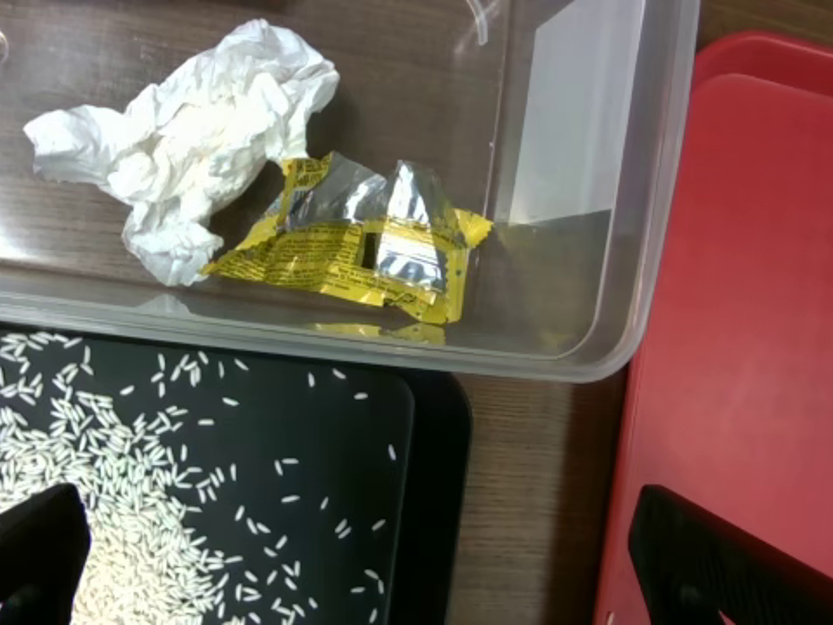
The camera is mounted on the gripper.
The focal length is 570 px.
**Question:** right of the claw: the red tray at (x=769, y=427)?
a: No
b: Yes
**Answer:** b

**Question:** Estimate how much forward motion is left before the fingertips draw level with the red tray.
a: 69cm
b: 144cm
c: 15cm
d: 33cm
**Answer:** c

